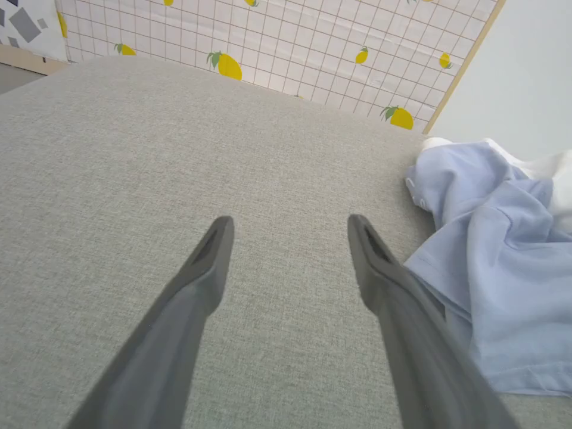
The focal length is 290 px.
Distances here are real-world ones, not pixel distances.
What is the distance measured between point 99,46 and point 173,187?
100.8cm

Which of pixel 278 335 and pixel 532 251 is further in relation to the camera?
pixel 532 251

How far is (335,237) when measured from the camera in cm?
23.1

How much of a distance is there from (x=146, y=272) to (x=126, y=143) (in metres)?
0.137

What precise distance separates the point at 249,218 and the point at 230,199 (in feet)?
0.078

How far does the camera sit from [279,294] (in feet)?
0.623

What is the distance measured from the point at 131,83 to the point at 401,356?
40.6 centimetres

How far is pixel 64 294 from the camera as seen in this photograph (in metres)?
0.160

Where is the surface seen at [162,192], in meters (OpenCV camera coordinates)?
(-0.096, -0.018, 0.223)

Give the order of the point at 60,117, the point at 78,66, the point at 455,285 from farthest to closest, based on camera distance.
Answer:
the point at 78,66
the point at 60,117
the point at 455,285

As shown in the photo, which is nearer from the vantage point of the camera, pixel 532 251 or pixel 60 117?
pixel 532 251

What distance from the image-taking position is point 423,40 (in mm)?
799

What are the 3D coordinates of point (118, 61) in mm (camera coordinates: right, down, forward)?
(-247, -227, 408)

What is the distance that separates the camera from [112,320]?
0.519 ft

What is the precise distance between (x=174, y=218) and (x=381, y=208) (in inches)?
7.05

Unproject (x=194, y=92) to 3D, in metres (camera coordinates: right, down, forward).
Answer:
(-0.117, -0.156, 0.362)

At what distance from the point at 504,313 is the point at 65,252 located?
0.272 meters

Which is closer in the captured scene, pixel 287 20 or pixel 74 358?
pixel 74 358

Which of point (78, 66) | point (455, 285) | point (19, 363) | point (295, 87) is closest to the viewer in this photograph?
point (19, 363)

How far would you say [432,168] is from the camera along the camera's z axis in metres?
0.256

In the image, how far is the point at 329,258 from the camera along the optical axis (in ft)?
0.711

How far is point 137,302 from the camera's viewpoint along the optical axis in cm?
16.7

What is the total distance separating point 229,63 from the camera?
897 millimetres
